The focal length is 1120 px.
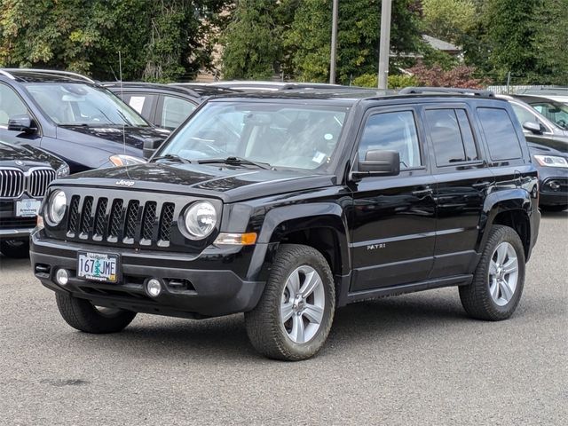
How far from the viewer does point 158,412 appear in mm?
6035

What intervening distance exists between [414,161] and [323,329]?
1.68 m

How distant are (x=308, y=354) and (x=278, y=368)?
0.30 m

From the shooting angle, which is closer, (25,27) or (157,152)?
(157,152)

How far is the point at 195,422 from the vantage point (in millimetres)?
5879

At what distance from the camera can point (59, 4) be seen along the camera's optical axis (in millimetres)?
43469

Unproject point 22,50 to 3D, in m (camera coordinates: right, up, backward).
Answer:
(-10.18, 6.35, -43.72)

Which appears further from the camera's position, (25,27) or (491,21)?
(491,21)

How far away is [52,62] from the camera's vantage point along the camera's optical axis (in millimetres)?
44188

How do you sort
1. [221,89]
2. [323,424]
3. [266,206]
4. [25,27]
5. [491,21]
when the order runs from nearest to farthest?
1. [323,424]
2. [266,206]
3. [221,89]
4. [25,27]
5. [491,21]

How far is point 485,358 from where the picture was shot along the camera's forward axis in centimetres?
773

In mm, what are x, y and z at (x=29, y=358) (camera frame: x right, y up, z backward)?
(-1650, -942, -7281)

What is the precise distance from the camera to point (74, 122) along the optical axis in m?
13.1

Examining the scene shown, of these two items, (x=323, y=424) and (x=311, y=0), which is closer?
(x=323, y=424)

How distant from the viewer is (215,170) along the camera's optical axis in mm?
7625

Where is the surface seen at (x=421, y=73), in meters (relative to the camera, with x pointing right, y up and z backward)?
(4.25, 4.33, -34.78)

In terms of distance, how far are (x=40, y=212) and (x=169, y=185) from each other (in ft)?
3.65

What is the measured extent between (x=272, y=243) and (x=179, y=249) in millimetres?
577

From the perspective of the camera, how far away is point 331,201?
7.54m

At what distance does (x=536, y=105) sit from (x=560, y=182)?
2.71m

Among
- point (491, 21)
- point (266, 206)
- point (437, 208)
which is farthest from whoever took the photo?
point (491, 21)

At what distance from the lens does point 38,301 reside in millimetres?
9422

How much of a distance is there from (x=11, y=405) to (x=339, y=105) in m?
3.29
